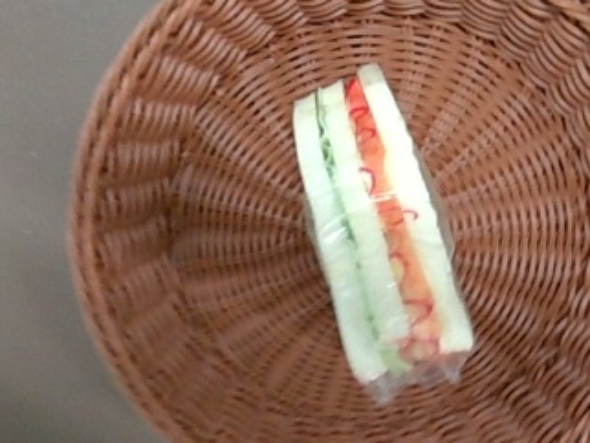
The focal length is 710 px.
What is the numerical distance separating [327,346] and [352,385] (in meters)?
0.026

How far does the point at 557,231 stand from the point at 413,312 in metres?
0.135

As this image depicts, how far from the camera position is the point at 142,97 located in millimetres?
343

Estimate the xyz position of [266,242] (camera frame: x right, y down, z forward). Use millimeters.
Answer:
(-15, 12, 379)

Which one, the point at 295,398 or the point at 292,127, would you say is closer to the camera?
the point at 292,127

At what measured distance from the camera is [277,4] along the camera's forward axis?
0.341 m

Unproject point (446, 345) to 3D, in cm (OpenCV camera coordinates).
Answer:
(5.7, 4.6, 26.1)

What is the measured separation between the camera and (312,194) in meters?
0.313

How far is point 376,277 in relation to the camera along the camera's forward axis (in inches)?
10.64

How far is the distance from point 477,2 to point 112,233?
8.07 inches

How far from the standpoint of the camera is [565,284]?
1.185 ft

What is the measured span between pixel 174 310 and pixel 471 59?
0.201m

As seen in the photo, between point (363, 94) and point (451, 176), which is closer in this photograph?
point (363, 94)

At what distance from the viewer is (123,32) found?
384 mm

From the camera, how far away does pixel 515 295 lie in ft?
1.205

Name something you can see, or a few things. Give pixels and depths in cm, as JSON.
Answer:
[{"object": "wrapped sandwich", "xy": [378, 227], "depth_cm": 28.1}]

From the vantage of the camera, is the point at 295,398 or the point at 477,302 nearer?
the point at 477,302

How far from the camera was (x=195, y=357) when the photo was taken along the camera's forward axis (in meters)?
0.387
